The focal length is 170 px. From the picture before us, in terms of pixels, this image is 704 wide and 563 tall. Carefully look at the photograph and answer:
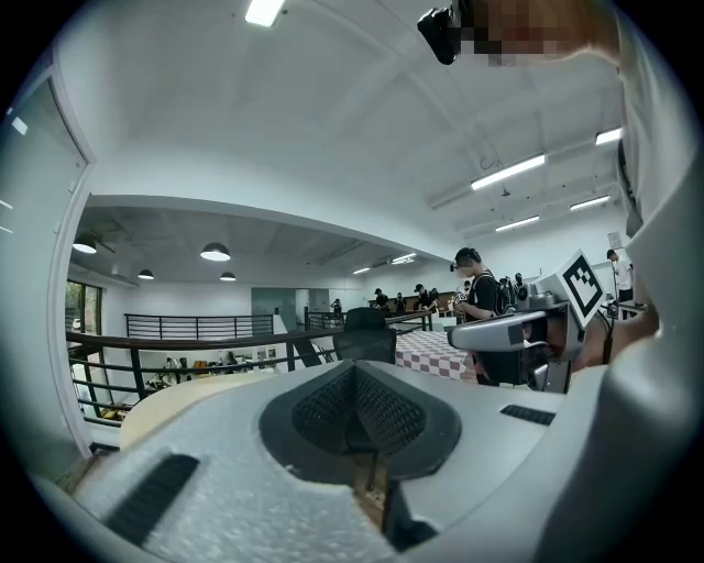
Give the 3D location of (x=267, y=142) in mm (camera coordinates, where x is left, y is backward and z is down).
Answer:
(1032, -1544, -1665)

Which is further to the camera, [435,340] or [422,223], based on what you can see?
[422,223]

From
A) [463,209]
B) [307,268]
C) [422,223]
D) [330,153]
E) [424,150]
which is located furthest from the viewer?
[307,268]

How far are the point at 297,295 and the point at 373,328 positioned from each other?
717.6 cm

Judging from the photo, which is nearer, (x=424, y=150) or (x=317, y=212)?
(x=317, y=212)

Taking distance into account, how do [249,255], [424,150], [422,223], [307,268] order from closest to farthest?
1. [424,150]
2. [422,223]
3. [249,255]
4. [307,268]

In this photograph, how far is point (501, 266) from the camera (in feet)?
14.792

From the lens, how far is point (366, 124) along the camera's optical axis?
1956 millimetres

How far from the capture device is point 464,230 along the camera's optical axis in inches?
187.14

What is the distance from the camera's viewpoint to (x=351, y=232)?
2.156m

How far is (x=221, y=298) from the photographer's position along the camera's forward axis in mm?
5663

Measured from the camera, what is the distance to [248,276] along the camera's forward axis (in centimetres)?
608.1

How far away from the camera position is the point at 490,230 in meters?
4.599

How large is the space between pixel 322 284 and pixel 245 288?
11.358 feet

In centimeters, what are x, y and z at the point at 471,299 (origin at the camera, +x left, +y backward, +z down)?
(-102.0, -124.9, 17.7)

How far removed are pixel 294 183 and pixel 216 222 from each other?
385.4cm

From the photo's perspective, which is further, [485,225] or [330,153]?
[485,225]

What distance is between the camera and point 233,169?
4.198ft

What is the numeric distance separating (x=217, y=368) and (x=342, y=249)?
19.371 ft

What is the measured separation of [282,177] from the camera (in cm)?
160.0

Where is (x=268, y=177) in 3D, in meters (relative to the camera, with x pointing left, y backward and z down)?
(0.898, -1.505, -1.091)

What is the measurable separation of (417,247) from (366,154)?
1.938m

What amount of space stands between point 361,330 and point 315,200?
1509 mm
